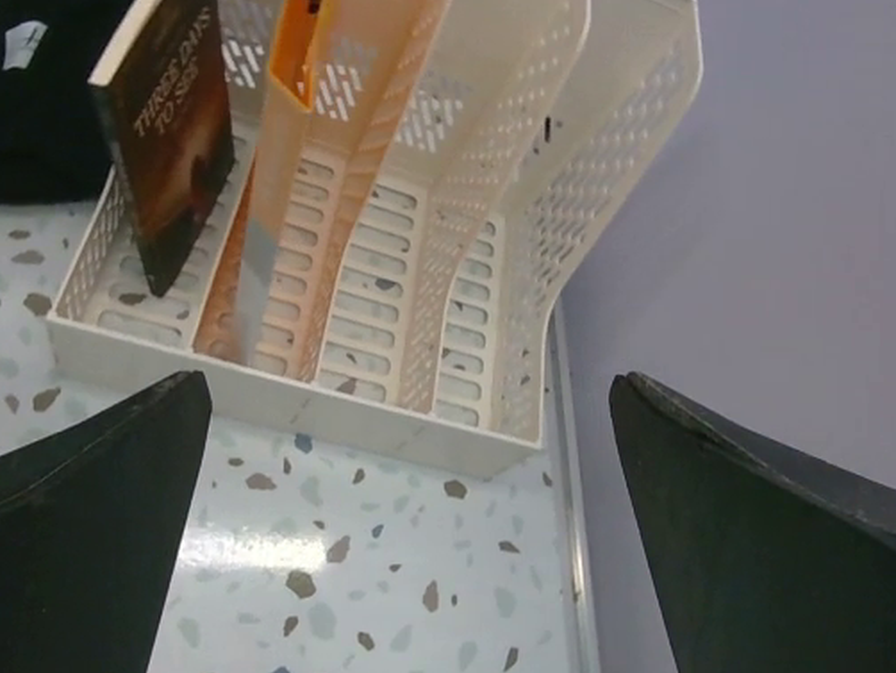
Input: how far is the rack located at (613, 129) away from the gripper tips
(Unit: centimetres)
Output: 42.9
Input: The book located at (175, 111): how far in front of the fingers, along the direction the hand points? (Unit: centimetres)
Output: 28.8
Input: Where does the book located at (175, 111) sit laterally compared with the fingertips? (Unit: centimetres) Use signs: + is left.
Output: 14.7
